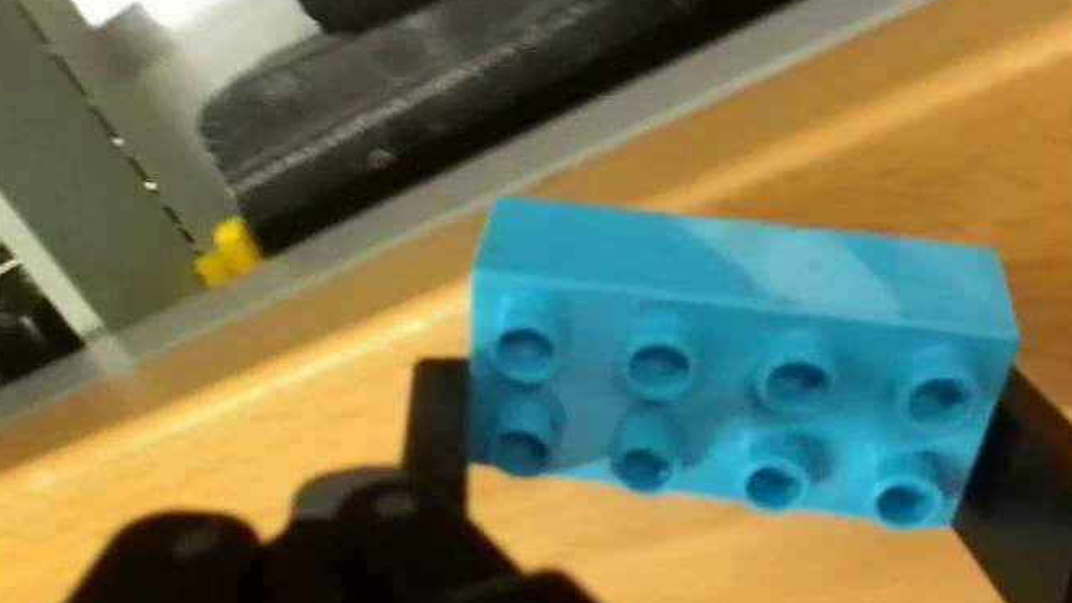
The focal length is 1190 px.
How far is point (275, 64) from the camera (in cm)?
33.0
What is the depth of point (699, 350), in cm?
14.1
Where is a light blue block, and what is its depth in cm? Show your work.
Location: (726, 350)
Endpoints: (471, 335), (1000, 393)
Apparent size = sqrt((1000 - 471)^2 + (393 - 335)^2) = 532 px
True size: about 6.2 cm
Depth = focal length * true size / apparent size = 1190 * 6.2 / 532 = 13.9 cm
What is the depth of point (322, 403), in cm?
21.6
